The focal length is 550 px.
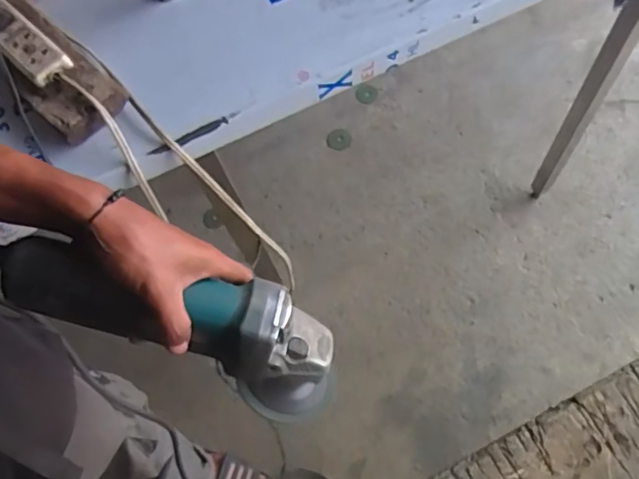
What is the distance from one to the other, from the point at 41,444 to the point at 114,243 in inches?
9.79

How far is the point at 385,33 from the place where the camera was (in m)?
0.618

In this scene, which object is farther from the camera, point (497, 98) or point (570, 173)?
point (497, 98)

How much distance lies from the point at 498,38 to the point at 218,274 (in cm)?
153.7

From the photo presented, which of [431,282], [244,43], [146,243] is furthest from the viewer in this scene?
[431,282]

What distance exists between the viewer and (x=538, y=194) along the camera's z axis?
4.532 feet

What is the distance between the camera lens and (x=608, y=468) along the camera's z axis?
45.9 cm

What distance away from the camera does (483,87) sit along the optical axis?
1637mm

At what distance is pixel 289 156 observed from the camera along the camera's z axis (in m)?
1.587

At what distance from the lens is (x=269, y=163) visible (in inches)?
61.87

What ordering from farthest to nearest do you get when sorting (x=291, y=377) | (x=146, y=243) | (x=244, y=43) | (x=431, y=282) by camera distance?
(x=431, y=282), (x=244, y=43), (x=291, y=377), (x=146, y=243)

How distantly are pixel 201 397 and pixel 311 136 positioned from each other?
77.6cm

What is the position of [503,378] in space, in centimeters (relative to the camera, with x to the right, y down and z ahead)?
(42.5, 32.1, 125.2)

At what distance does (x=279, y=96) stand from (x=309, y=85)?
36 millimetres

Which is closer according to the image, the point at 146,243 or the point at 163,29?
the point at 146,243

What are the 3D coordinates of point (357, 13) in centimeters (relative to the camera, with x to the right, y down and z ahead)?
(4.5, -25.9, 63.0)

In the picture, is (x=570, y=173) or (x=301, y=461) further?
(x=570, y=173)

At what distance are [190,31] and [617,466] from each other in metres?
0.635

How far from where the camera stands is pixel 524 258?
135.3 centimetres

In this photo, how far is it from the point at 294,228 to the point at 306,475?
0.607m

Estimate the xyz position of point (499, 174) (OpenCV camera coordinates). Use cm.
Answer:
(48.7, -17.6, 146.8)

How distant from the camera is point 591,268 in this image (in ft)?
4.404

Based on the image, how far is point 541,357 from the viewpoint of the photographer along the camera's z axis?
1.248 meters
